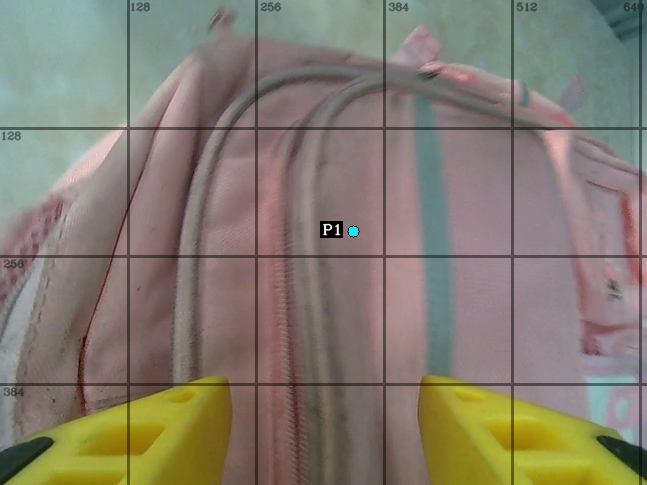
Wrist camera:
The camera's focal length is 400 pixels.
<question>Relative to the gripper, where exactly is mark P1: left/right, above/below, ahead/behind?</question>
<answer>0.011 m to the right / 0.013 m up / 0.066 m forward.</answer>
